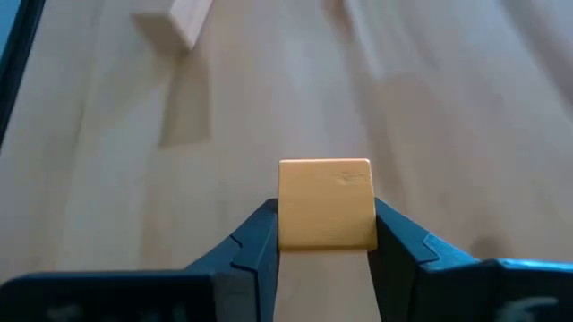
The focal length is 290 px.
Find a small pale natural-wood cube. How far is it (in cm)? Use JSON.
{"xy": [327, 213], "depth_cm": 9.0}
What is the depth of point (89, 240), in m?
0.145
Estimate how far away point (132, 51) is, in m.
0.197
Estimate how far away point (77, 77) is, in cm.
19.3
